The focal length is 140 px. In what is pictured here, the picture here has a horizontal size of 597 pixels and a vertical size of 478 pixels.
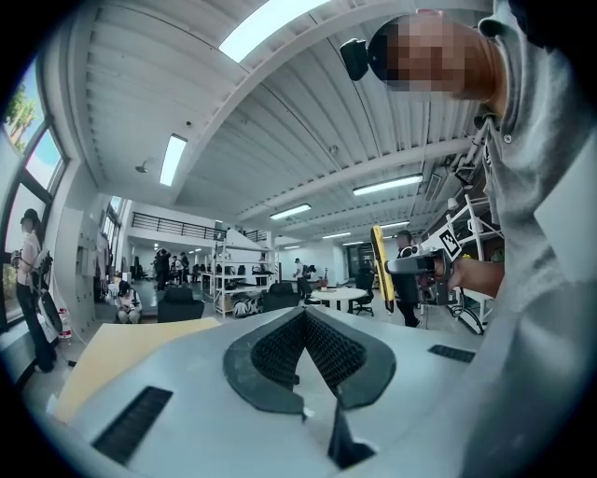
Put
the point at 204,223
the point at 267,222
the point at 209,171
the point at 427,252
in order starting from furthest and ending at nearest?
the point at 204,223
the point at 267,222
the point at 209,171
the point at 427,252

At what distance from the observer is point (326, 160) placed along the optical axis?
212.4 centimetres

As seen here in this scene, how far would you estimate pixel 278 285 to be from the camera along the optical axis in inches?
75.17

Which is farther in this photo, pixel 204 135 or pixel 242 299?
pixel 242 299

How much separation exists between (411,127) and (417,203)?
307.5cm

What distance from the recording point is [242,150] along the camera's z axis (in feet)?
5.90

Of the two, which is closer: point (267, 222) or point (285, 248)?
point (267, 222)

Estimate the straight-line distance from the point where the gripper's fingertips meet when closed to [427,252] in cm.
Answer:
26.5

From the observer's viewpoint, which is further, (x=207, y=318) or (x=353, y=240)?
(x=353, y=240)

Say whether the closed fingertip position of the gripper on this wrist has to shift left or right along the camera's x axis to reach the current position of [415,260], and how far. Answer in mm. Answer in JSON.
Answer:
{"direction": "right", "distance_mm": 197}

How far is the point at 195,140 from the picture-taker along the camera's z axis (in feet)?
4.66

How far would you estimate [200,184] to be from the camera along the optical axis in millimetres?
2410

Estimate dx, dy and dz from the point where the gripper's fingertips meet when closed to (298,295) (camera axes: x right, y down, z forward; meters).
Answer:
(-0.062, 0.724, 1.698)

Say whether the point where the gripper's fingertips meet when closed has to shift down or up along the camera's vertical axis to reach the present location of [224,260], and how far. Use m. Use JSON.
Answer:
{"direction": "down", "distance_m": 0.507}

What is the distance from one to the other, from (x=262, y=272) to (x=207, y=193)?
2.94m

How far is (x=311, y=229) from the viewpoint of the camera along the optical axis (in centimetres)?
507.7

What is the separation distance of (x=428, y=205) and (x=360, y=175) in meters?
3.42

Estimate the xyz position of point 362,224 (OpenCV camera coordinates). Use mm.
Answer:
(2282, -511, 5149)

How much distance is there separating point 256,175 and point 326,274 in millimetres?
4093

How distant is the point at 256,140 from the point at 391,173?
248.3 centimetres

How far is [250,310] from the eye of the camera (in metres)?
3.31

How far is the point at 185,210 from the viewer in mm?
2990

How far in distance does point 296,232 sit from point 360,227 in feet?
8.01

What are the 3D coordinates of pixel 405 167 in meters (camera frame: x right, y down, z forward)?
(1.923, -1.324, 2.139)

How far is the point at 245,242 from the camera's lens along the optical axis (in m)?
5.93

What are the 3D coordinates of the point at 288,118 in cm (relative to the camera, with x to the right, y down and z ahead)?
(-17.0, -142.4, 136.8)

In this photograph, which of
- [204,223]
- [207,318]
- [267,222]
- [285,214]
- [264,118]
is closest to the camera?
[207,318]
